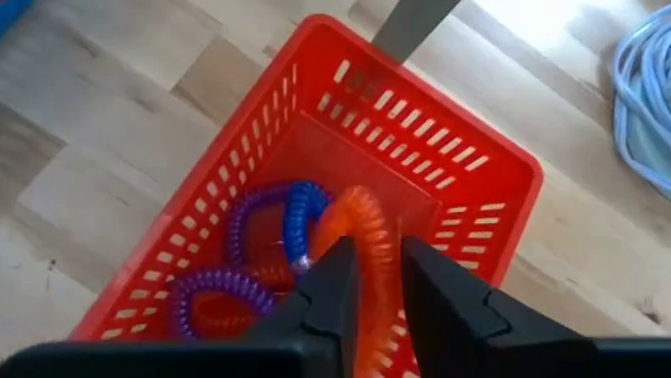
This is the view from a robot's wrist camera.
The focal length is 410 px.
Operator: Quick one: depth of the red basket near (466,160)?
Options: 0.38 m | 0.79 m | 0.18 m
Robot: 0.18 m
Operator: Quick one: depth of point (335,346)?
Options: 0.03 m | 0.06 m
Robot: 0.06 m
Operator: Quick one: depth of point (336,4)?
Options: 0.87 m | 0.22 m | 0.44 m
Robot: 0.22 m
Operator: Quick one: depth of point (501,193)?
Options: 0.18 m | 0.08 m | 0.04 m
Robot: 0.18 m
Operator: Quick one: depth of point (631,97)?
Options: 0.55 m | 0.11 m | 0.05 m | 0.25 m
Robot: 0.25 m
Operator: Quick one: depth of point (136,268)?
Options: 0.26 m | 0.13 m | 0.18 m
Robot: 0.13 m
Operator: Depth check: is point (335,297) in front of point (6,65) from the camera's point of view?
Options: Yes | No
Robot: Yes
